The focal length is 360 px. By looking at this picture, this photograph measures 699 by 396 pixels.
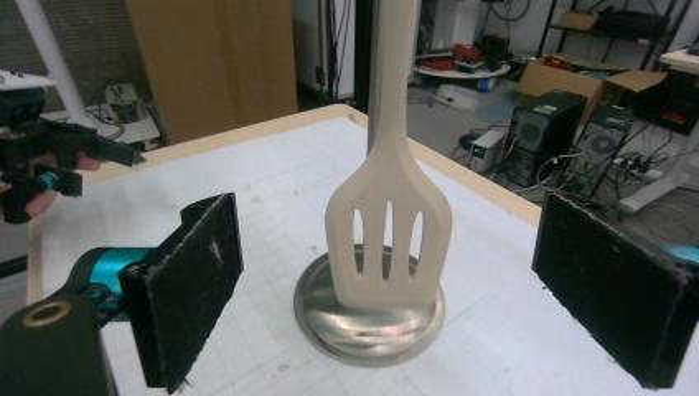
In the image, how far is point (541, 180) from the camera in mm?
1680

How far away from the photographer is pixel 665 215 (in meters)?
1.50

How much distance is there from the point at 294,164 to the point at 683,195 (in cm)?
191.5

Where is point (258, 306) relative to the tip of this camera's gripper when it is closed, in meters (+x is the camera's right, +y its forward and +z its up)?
(-0.098, 0.236, -0.099)

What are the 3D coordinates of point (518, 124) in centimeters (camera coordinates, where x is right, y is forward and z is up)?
(76.1, 160.5, 32.7)

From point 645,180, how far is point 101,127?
2875mm

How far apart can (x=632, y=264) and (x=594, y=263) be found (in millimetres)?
10

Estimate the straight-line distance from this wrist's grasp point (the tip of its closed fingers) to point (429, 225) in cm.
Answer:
11.0

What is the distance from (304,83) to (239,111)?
2.373 feet

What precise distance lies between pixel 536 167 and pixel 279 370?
1.65 metres

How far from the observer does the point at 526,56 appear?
3.05 m

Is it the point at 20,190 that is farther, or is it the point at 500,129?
the point at 500,129

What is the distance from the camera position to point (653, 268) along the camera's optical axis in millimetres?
63

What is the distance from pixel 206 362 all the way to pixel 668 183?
2.02m

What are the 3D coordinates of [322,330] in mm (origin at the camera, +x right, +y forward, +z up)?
(-24, 322, -120)

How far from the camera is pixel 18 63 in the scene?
2.12 metres

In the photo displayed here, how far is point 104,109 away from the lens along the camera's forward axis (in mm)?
2239

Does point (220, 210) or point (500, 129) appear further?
point (500, 129)

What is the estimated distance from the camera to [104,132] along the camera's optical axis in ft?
6.52

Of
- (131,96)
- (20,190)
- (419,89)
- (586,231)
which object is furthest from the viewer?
(419,89)

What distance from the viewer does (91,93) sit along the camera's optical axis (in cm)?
230.9

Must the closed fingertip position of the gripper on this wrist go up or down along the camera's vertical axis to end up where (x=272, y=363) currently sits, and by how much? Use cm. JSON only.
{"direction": "down", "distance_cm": 13.3}

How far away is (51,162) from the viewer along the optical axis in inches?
15.65

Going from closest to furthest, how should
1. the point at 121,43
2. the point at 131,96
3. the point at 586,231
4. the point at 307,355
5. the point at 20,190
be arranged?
1. the point at 586,231
2. the point at 307,355
3. the point at 20,190
4. the point at 131,96
5. the point at 121,43

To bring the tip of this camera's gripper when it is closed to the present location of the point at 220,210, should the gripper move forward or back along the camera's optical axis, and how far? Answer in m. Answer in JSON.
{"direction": "back", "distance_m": 0.024}

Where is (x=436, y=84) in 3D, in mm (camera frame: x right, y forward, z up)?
(716, 2952, 927)

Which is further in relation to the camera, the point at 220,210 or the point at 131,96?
the point at 131,96
